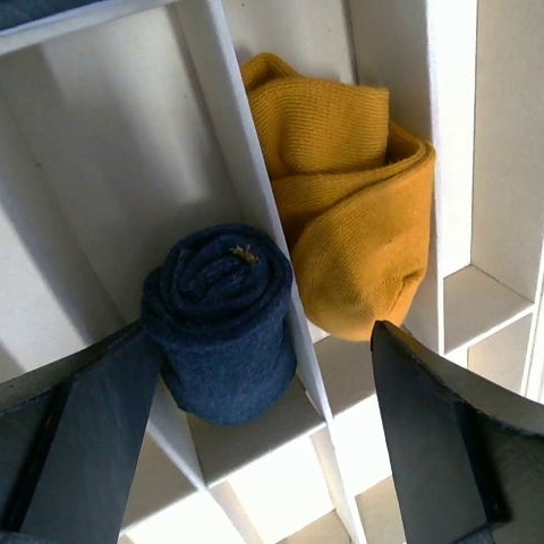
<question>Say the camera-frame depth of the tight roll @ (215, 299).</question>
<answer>129 millimeters.</answer>
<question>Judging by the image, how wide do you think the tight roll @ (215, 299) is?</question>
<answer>42 millimeters.</answer>
